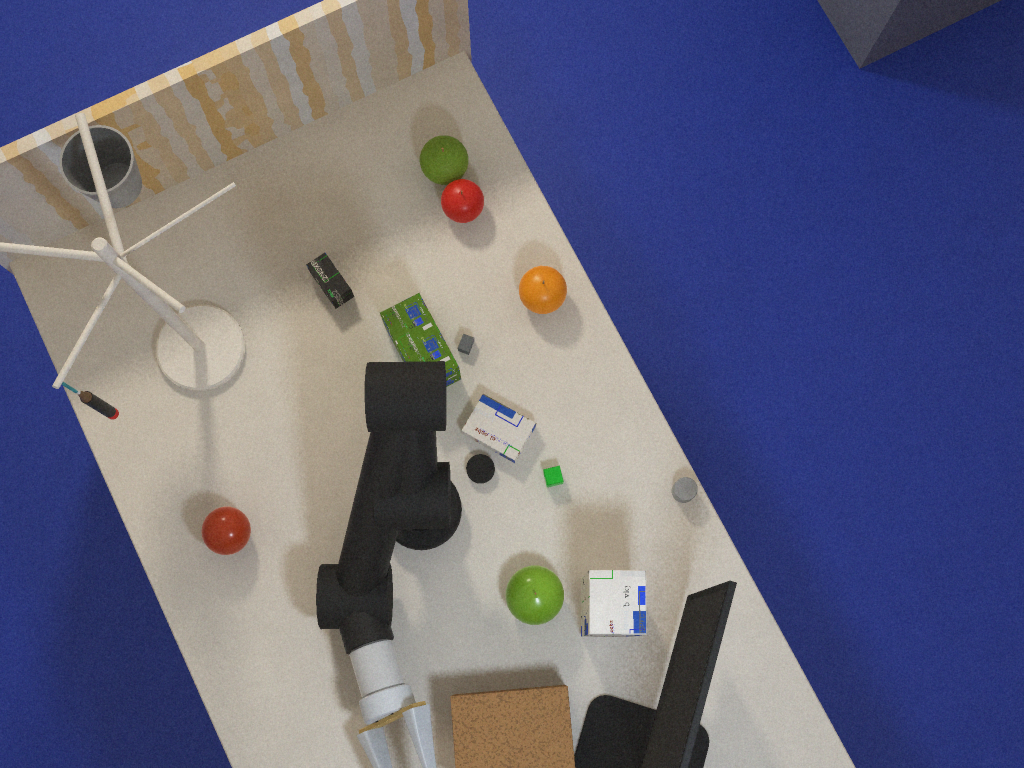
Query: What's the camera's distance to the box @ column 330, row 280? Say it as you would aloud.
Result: One hundred seventy-nine centimetres.
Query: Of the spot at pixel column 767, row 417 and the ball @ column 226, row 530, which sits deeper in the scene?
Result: The spot at pixel column 767, row 417.
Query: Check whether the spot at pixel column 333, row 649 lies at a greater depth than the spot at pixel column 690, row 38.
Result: No.
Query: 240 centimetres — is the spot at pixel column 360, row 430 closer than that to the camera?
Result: Yes.
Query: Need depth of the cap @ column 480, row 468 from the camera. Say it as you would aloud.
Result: One hundred seventy-six centimetres.
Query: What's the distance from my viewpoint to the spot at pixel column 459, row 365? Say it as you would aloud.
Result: One hundred eighty-one centimetres.
